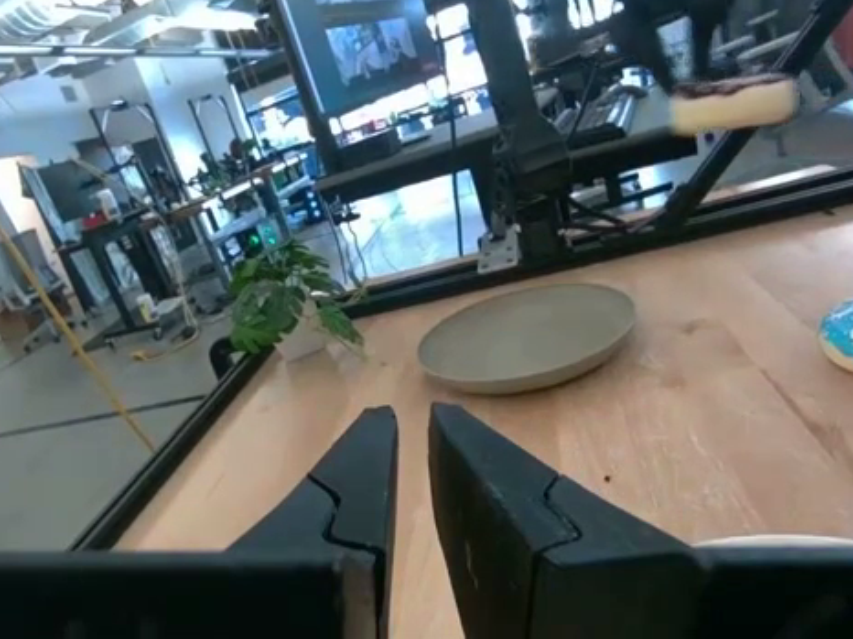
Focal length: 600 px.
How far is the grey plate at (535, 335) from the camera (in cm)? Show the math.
Actual size ≈ 18.8 cm
Opposite edges: (422, 365), (634, 315)
Apparent size = √((634 - 422)² + (365 - 315)²) = 218 px
Distance from the camera = focal length × actual size / apparent size = 600 × 18.8 / 218 = 51.7 cm
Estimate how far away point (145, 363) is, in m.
3.685
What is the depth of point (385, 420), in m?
0.097
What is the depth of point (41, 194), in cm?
412.3
